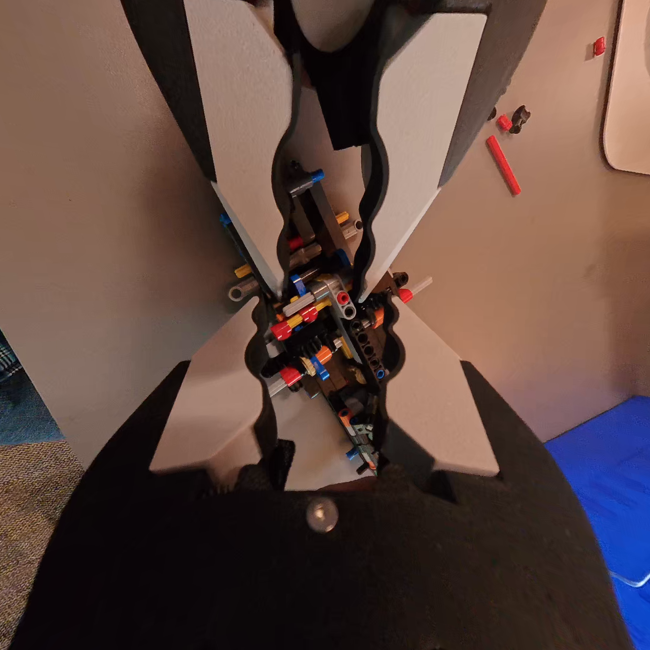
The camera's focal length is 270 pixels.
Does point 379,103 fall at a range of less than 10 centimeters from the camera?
yes
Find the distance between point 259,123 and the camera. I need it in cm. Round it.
Around 8 centimeters.
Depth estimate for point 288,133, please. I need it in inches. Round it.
3 inches from the camera.
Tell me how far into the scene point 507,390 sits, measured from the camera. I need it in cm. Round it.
I'd say 24 centimeters.
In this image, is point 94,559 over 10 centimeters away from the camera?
no
